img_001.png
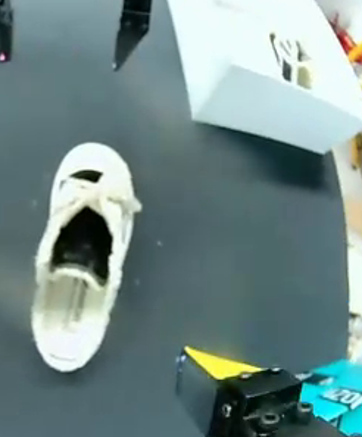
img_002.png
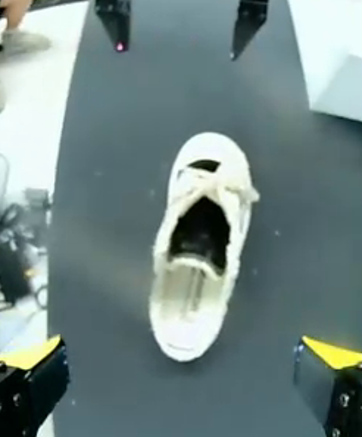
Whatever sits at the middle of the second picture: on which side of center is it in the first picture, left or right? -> left
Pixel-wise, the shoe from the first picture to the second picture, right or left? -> right
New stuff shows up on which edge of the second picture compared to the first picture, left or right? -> left
